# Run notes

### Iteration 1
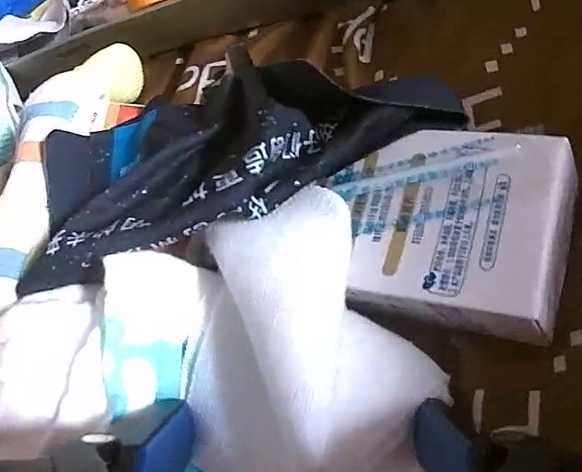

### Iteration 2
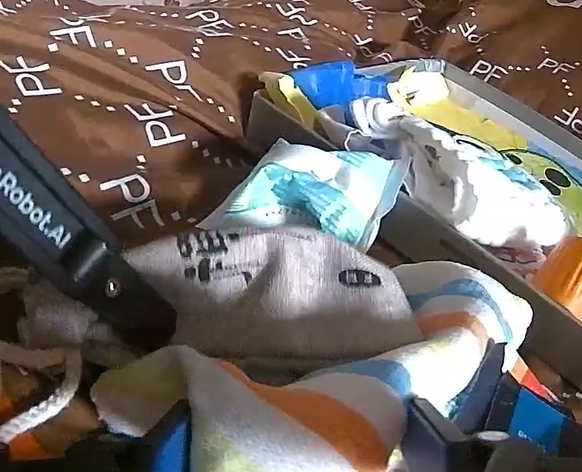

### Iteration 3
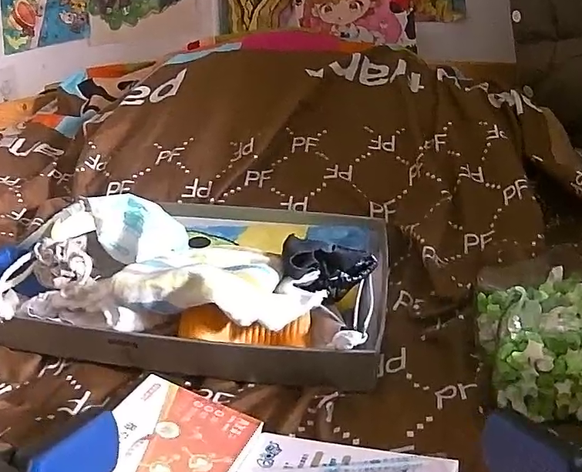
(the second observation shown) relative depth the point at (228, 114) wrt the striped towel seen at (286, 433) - 242mm
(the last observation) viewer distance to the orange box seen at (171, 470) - 268mm
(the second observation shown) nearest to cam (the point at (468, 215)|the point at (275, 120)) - The point at (468, 215)
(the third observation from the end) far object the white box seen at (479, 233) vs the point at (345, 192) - The point at (345, 192)
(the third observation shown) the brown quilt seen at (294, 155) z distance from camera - 699mm
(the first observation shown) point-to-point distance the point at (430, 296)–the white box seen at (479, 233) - 21mm
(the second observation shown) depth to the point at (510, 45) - 549mm
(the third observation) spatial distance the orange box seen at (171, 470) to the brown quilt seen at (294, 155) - 487mm
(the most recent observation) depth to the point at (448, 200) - 583mm
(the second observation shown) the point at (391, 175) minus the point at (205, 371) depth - 142mm
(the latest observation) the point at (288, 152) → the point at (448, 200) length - 216mm
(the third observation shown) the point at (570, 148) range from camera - 696mm
